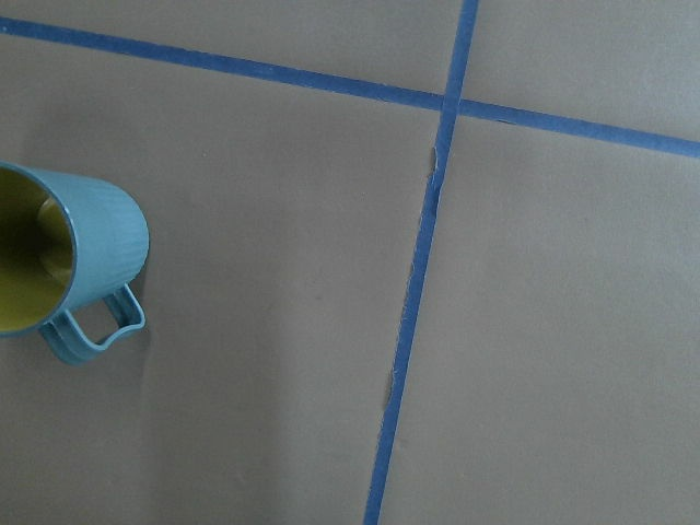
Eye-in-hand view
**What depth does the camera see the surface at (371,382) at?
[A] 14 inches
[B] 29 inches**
A

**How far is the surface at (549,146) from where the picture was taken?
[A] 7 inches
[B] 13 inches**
B

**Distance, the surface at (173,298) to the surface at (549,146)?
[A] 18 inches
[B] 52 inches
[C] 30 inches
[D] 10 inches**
D

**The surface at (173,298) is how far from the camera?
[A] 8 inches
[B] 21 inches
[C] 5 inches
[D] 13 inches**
D

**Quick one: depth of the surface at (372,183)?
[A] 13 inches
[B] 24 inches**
A

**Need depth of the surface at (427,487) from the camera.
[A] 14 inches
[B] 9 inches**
A

